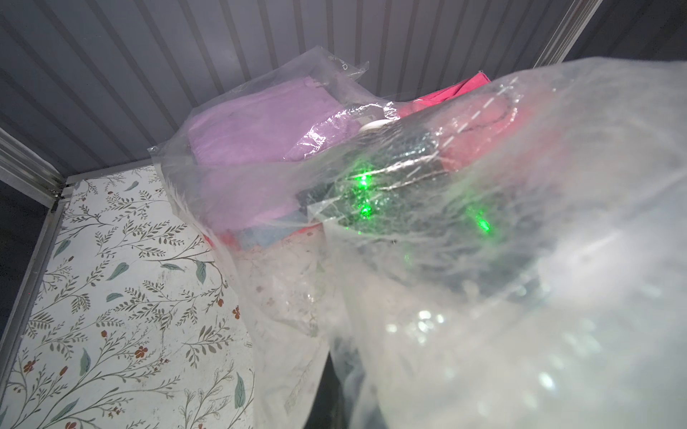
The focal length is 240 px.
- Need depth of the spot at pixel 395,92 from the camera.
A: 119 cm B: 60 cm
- B
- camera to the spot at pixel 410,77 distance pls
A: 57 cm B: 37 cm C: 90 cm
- A
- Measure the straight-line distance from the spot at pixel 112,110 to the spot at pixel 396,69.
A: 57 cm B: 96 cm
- A
